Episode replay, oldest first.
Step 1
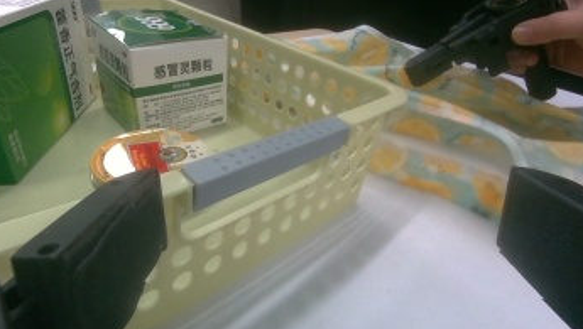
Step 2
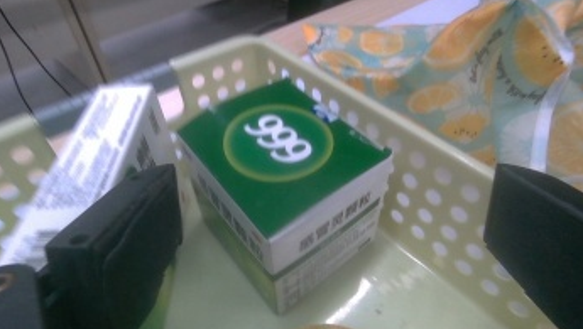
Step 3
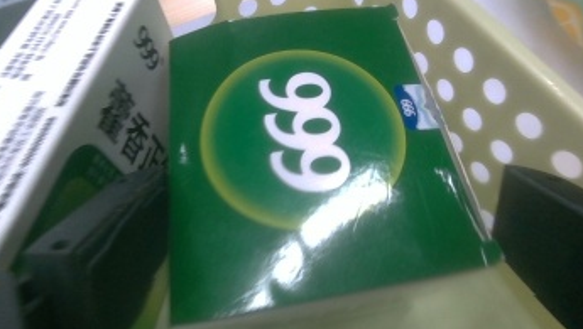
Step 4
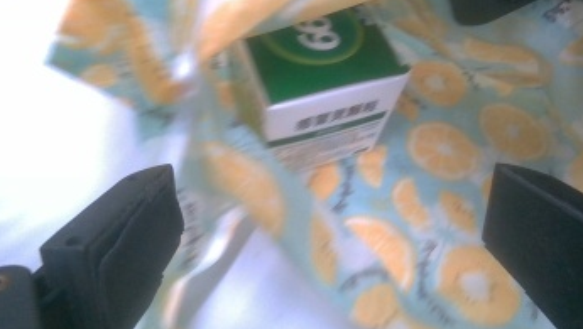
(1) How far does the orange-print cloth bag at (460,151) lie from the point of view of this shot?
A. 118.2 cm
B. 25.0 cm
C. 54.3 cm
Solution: B.
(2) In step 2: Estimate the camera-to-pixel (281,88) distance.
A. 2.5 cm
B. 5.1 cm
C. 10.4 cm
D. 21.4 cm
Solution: D.
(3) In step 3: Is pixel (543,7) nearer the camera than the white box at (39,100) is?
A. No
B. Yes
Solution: A.
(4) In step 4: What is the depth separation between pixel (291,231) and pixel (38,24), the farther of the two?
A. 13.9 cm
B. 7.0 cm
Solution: A.
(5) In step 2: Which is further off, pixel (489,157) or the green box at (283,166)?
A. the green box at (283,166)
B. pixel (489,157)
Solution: B.
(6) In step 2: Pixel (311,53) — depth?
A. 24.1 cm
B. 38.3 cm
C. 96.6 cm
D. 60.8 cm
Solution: B.
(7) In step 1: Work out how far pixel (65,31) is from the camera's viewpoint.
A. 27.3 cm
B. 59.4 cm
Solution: A.
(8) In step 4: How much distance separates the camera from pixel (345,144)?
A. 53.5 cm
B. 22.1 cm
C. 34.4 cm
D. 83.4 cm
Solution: B.
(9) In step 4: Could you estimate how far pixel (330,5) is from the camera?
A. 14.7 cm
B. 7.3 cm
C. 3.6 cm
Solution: A.
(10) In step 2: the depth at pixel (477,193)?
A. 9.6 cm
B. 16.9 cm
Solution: B.
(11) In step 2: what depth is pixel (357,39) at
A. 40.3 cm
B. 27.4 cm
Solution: A.
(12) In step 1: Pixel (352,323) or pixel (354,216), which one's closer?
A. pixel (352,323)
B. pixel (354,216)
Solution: A.
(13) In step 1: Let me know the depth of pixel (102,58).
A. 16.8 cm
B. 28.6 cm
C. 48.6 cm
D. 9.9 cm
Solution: B.
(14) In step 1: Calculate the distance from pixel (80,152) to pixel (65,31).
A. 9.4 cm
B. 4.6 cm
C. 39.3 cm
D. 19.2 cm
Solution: A.
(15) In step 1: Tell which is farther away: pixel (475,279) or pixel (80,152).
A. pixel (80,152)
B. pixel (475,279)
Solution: A.
